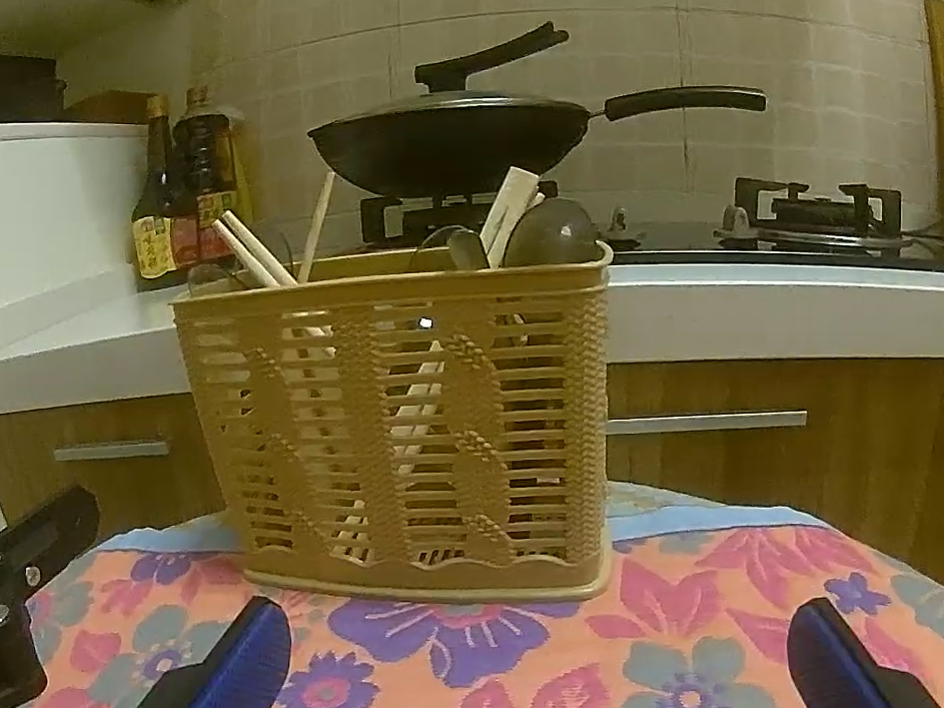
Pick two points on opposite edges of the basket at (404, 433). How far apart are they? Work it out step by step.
Physical span ≈ 16.2 cm
Edge pixels: (391, 253), (400, 597)
Span in the image = √((400 − 391)² + (597 − 253)²) = 344 px
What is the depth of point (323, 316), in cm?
21.8
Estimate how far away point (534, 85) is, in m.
0.828
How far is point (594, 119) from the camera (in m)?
0.850
